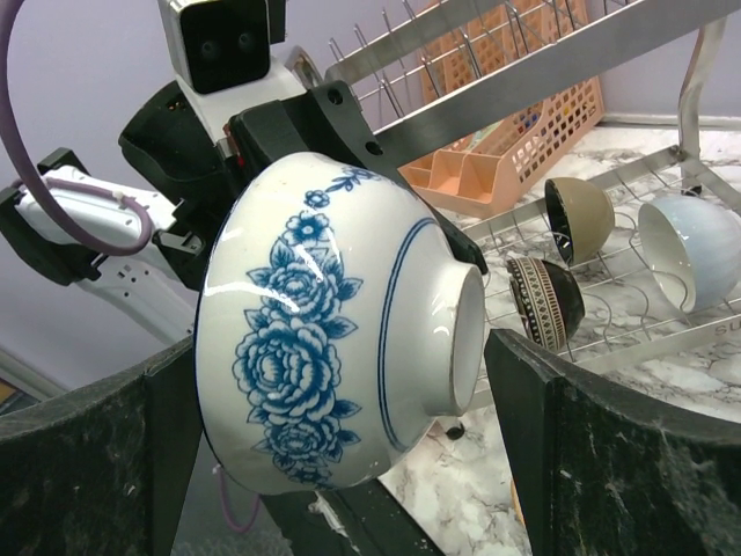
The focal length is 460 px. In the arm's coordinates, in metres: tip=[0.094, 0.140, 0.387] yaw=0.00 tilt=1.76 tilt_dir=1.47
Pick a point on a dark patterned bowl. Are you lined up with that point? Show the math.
Dark patterned bowl: pixel (544, 289)
Where the gripper would land if it went straight down: (351, 336)
Error right in the picture ~ 0.079 m
Error up in the picture ~ 0.245 m
Picture right, in the arm's axes = (cos(yaw), sin(yaw)) = (cos(0.00), sin(0.00)) = (1.000, 0.000)
Picture up, in the arm's axes = (-sin(yaw), cos(yaw)) = (0.000, 1.000)
Move = error right * picture right + error up * picture up = 0.079 * (1.000, 0.000) + 0.245 * (0.000, 1.000) = (0.079, 0.245) m
Goal = tip + move = (0.094, 0.140) + (0.079, 0.245) = (0.173, 0.385) m
Distance to move = sqrt(0.079**2 + 0.245**2) = 0.257 m
Lined up (within 0.02 m)? 0.257 >= 0.02, so no
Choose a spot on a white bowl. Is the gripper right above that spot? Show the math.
White bowl: pixel (340, 319)
Where the gripper would land if it went straight down: (351, 336)
Error right in the picture ~ 0.012 m (measured in the arm's xy plane; from this camera angle, the point appears left of the landing spot)
Error up in the picture ~ -0.024 m (measured in the arm's xy plane; from this camera angle, the point appears above the landing spot)
Picture right, in the arm's axes = (cos(yaw), sin(yaw)) = (cos(0.00), sin(0.00)) = (1.000, 0.000)
Picture up, in the arm's axes = (-sin(yaw), cos(yaw)) = (0.000, 1.000)
Move = error right * picture right + error up * picture up = 0.012 * (1.000, 0.000) + (-0.024) * (0.000, 1.000) = (0.012, -0.024) m
Goal = tip + move = (0.094, 0.140) + (0.012, -0.024) = (0.106, 0.116) m
Distance to move = sqrt(0.012**2 + (-0.024)**2) = 0.027 m
Lined up (within 0.02 m)? 0.027 >= 0.02, so no
